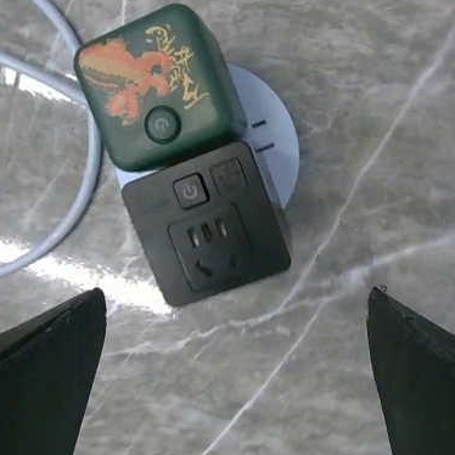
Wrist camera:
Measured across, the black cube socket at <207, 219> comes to 5.9 cm.
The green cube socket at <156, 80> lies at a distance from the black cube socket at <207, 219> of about 6.0 cm.
